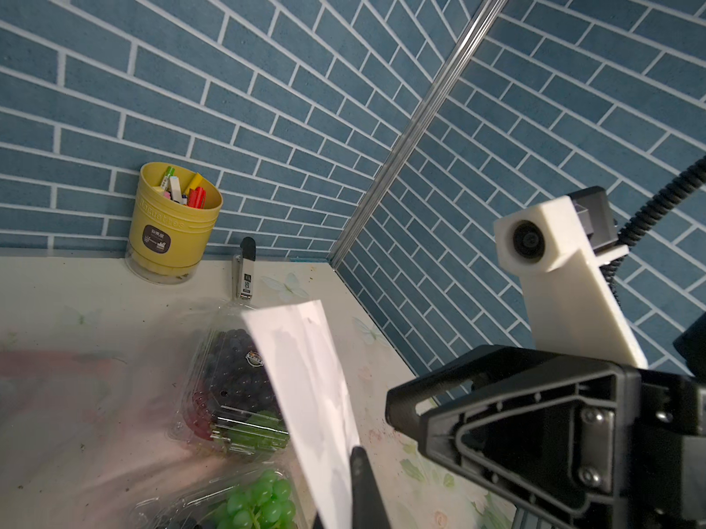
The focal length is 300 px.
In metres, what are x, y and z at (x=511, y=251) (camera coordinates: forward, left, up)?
(0.152, -0.080, 0.006)

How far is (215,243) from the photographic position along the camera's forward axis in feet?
2.13

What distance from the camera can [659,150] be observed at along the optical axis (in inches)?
21.13

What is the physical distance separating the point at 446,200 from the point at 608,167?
0.31 metres

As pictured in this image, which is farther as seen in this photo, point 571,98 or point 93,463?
point 571,98

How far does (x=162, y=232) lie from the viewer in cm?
45.0

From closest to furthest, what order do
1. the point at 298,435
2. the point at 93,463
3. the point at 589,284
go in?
the point at 298,435, the point at 589,284, the point at 93,463

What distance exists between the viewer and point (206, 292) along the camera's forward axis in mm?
543

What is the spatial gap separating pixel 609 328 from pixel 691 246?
59.4 centimetres

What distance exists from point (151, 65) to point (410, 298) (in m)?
0.67

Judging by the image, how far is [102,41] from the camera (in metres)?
0.36

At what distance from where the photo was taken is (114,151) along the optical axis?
42.8cm

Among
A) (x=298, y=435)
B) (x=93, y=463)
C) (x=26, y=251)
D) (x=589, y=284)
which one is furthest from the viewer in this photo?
(x=26, y=251)

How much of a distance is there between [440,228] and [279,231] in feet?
1.34

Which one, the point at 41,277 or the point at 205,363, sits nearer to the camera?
the point at 205,363

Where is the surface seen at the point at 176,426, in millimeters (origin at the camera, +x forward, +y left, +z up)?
(331, 205, -176)

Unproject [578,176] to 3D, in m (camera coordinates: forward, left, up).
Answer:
(0.602, -0.444, 0.161)

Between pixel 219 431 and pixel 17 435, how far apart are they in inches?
7.32

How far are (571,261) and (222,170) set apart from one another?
22.25 inches

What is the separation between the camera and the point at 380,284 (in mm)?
866

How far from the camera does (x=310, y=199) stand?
2.446ft

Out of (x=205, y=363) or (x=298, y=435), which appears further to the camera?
(x=205, y=363)

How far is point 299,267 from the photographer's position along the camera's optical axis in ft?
2.59
